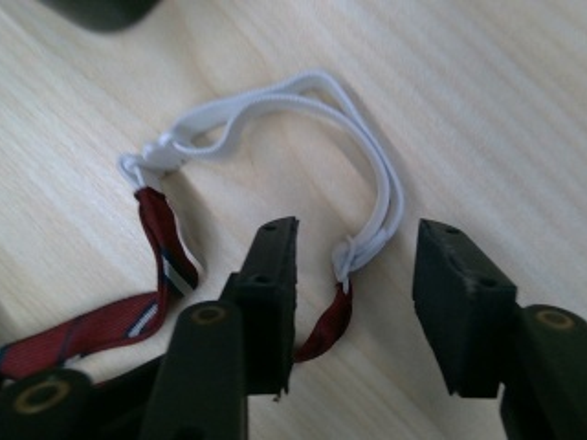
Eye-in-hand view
The spot at pixel <158, 208> lies at roughly 120 millimetres from the camera.
Along the camera's viewing axis, the spot at pixel <551, 246> is 116 millimetres out.
In this image, the depth of the spot at pixel <109, 233> is roughly 130 millimetres.
